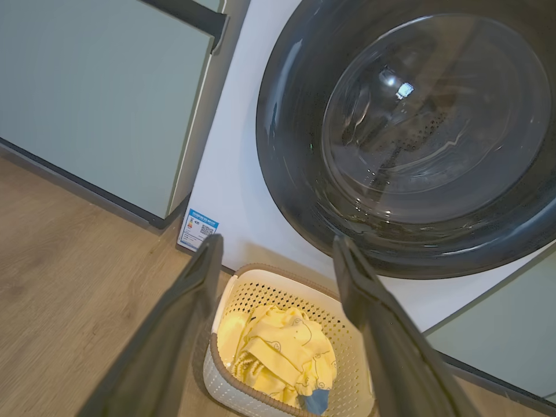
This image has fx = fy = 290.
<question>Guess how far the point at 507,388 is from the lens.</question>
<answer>0.746 meters from the camera.</answer>
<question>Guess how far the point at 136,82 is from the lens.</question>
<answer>0.461 meters from the camera.</answer>
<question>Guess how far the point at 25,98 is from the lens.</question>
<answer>0.533 meters from the camera.</answer>
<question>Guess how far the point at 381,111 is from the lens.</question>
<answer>0.416 meters from the camera.</answer>
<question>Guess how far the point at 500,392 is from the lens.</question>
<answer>0.758 meters from the camera.</answer>
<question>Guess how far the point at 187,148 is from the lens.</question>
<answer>0.514 meters from the camera.</answer>
